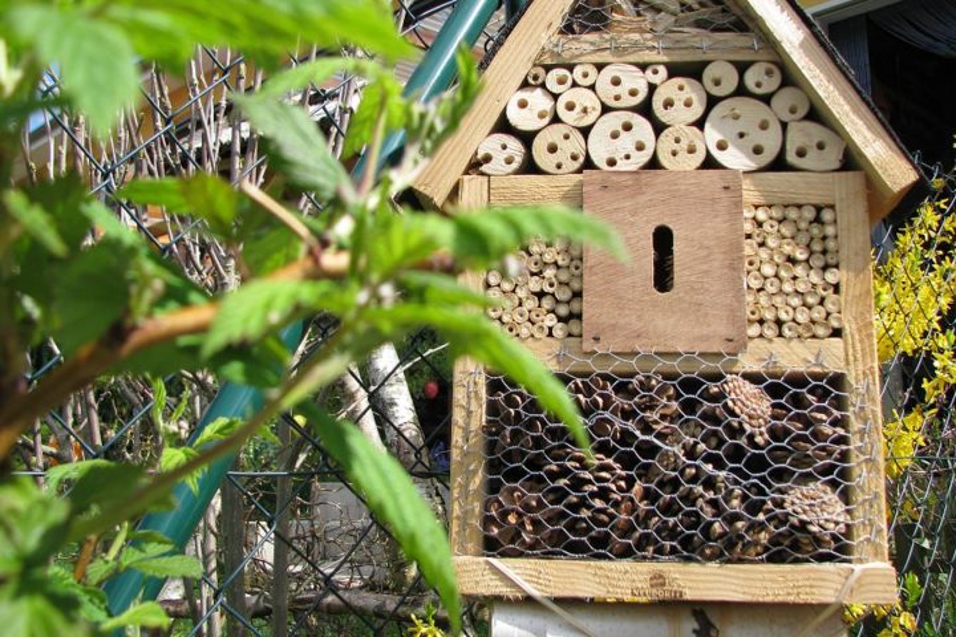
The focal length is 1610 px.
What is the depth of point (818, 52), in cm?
108.0
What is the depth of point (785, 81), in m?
1.102
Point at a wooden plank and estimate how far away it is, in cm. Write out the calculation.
Location: (681, 581)
Endpoints: (458, 577), (892, 585)
Size in pixels = √((892 − 458)² + (585 − 577)²) = 434 px
Real size ≈ 27.0 cm
Distance = focal length × real size / size in pixels = 1610 × 27.0 / 434 = 100.2 cm
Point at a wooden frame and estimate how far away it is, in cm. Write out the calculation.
Location: (758, 356)
Endpoints: (456, 543), (874, 348)
Size in pixels = √((874 − 456)² + (543 − 348)²) = 461 px
Real size ≈ 29.7 cm
Distance = focal length × real size / size in pixels = 1610 × 29.7 / 461 = 103.7 cm
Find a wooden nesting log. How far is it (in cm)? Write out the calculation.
Location: (742, 134)
Endpoints: (707, 120), (780, 149)
Size in pixels = √((780 − 707)² + (149 − 120)²) = 79 px
Real size ≈ 5.3 cm
Distance = focal length × real size / size in pixels = 1610 × 5.3 / 79 = 108.0 cm
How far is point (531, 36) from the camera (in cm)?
110.3
